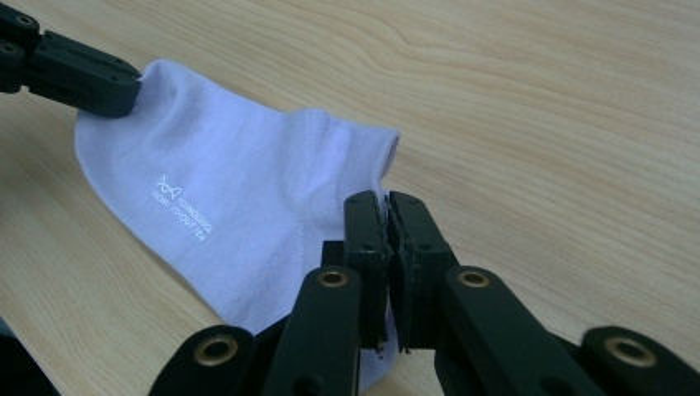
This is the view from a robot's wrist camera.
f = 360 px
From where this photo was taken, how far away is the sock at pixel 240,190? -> 171mm
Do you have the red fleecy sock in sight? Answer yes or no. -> no
